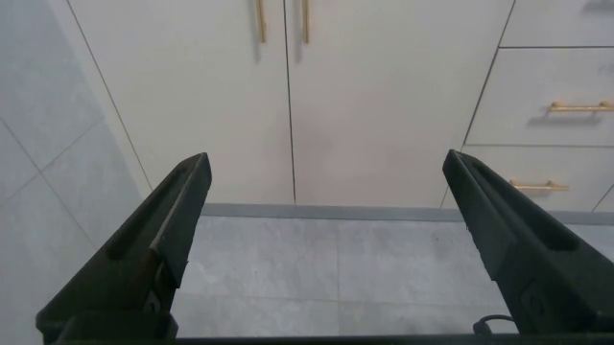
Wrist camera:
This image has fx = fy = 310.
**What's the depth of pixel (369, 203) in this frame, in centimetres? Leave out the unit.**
93.3

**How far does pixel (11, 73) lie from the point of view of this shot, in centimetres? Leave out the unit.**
51.4

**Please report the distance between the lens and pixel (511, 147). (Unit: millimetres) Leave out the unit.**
786

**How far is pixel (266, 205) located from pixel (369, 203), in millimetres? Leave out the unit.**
315

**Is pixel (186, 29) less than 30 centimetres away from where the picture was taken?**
No

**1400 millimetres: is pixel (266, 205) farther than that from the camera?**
No

